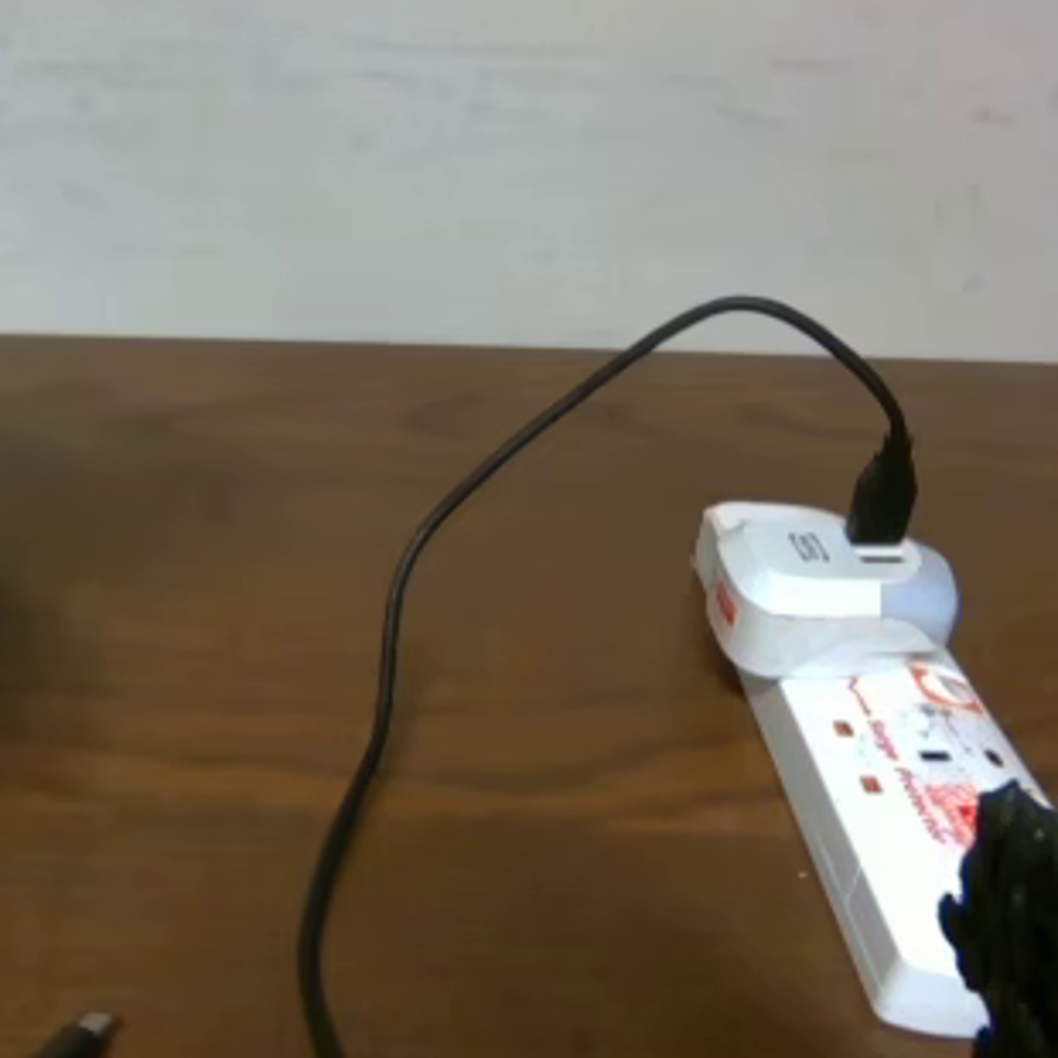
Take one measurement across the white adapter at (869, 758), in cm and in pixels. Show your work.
True size ≈ 6.3 cm
Edge pixels: (786, 794), (984, 710)
Size in the image = sqrt((984 - 786)^2 + (794 - 710)^2) = 215 px
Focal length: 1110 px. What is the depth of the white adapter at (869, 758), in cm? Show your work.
Distance = focal length * true size / size in the image = 1110 * 6.3 / 215 = 32.5 cm
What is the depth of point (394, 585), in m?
0.414
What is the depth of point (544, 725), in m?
0.354
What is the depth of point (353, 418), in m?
0.536
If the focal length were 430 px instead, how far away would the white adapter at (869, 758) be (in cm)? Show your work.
Distance = focal length * true size / size in the image = 430 * 6.3 / 215 = 12.6 cm
